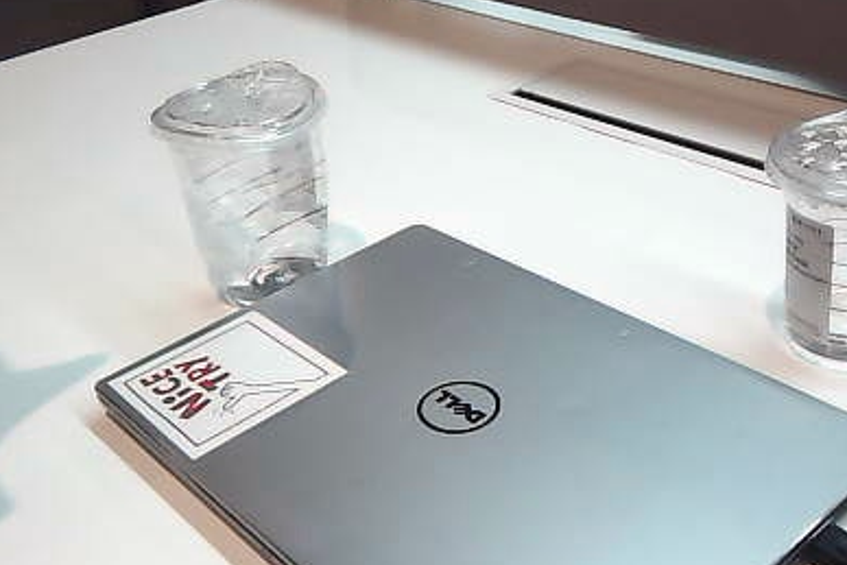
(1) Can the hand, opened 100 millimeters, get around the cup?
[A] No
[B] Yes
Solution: B
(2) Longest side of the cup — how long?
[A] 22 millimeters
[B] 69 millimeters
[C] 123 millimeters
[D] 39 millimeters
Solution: C
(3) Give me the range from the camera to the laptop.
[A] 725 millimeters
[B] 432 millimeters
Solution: B
